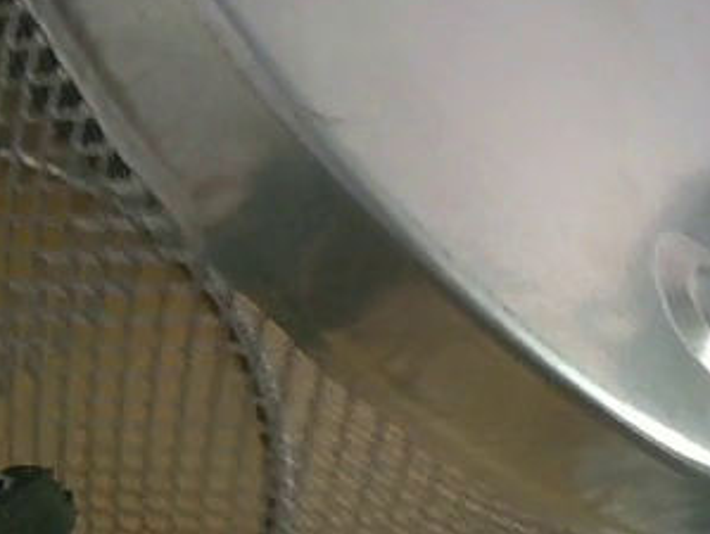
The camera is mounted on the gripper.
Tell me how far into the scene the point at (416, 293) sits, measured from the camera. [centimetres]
9
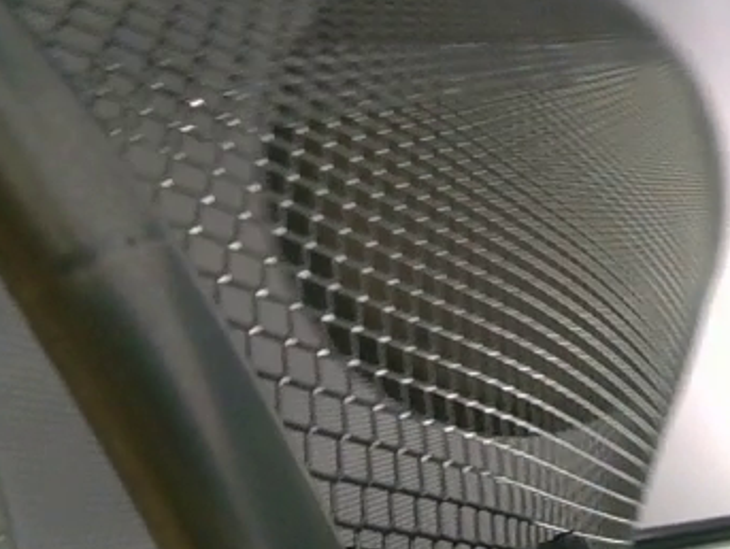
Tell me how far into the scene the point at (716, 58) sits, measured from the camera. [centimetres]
57
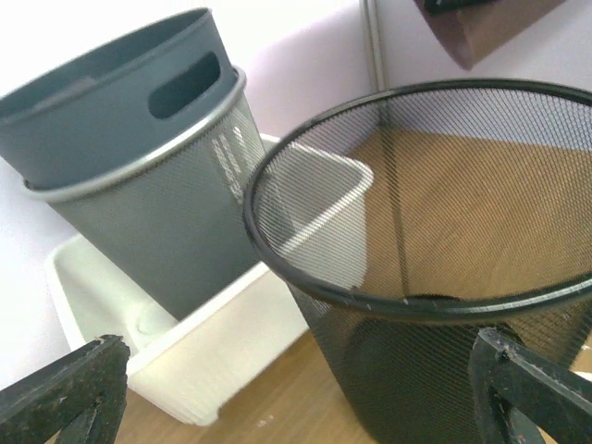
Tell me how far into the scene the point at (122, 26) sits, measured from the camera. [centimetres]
45
